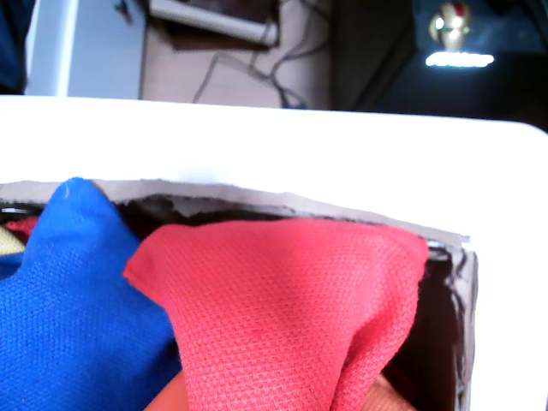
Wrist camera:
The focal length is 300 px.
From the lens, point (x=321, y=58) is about 501 millimeters away.
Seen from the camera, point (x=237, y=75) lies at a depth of 526 millimeters.
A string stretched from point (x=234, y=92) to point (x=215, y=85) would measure 36 millimeters.
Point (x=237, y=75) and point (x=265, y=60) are 54 millimeters apart.
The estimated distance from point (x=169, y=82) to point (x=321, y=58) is 270 millimeters.
